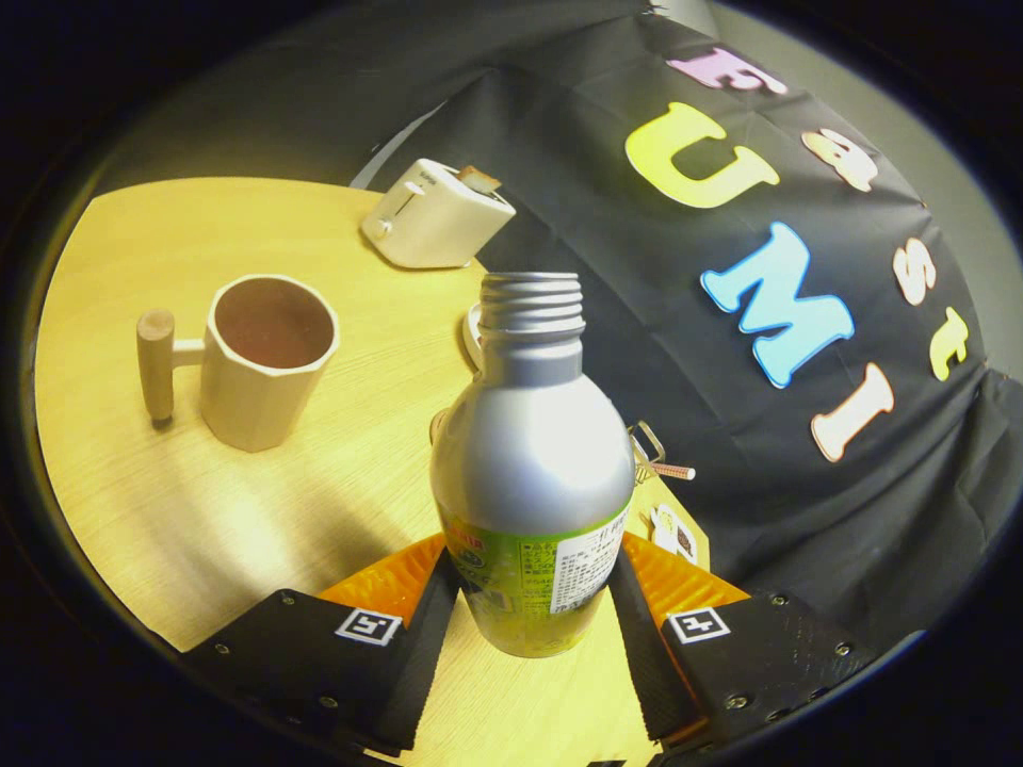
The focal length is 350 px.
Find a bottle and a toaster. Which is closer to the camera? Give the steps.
Bottle: pixel (530, 469), depth ~ 8.2 cm
Toaster: pixel (434, 215), depth ~ 40.8 cm
Compare the depths: 8.2 < 40.8
Closer: bottle
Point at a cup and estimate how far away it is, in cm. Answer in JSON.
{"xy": [270, 357], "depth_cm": 21.3}
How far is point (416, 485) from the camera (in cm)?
27.5
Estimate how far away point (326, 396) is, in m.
0.272
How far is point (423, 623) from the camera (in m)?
0.075
